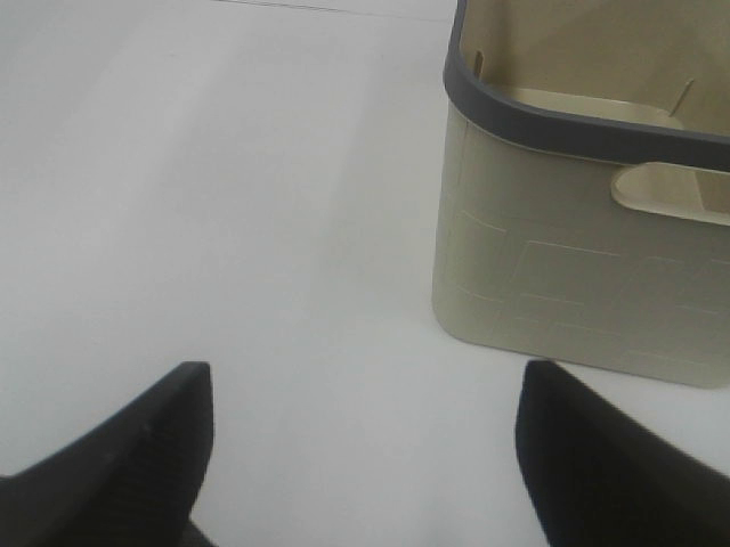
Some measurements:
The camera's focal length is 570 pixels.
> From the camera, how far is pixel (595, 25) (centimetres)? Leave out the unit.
54.0
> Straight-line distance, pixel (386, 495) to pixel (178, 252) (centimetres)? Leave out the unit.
23.8
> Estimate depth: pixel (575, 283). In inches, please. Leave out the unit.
12.4
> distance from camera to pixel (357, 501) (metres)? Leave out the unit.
0.337
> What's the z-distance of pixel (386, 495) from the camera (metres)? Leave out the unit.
0.340
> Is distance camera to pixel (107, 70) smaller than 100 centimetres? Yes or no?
yes
